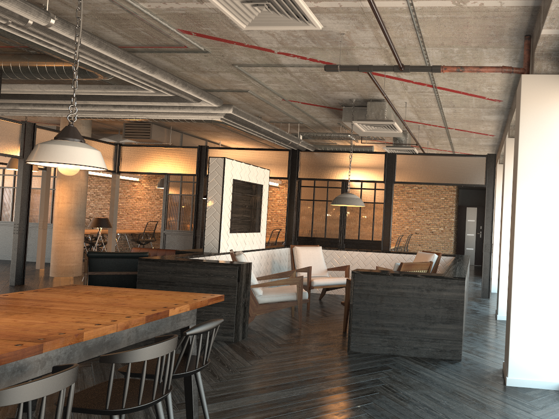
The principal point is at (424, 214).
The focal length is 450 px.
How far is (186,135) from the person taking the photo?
9921 mm

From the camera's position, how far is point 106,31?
4.52 metres

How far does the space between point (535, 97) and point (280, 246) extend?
18.3 feet

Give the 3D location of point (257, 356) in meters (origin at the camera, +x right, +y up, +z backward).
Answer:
(-1.58, -1.36, -4.33)

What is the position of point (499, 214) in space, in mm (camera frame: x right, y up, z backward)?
(1582, -13, -9423)

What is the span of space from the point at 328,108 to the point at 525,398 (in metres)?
5.29

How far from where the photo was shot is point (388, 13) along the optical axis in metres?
3.83

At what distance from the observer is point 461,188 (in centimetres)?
1566

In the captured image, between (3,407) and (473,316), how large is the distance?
5.16 m

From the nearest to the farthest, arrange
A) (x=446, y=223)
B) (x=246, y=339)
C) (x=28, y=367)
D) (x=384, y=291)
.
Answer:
(x=28, y=367), (x=384, y=291), (x=246, y=339), (x=446, y=223)

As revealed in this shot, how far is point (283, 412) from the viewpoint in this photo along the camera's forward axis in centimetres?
311

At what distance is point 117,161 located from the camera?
31.4 ft

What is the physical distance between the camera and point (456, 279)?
14.9ft

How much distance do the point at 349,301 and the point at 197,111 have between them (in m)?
3.31

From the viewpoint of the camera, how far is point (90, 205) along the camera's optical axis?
48.9 ft

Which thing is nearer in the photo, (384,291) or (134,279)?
(384,291)

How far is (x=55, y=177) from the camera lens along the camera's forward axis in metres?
10.9

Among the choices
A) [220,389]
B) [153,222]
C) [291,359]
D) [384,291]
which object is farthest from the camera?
[153,222]

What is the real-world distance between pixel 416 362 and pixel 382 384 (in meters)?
0.71

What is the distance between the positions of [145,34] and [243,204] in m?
2.68

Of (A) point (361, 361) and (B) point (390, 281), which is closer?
(A) point (361, 361)

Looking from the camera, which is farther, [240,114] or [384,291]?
[240,114]

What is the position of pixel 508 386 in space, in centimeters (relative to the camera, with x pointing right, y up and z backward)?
(72, -146, -383)
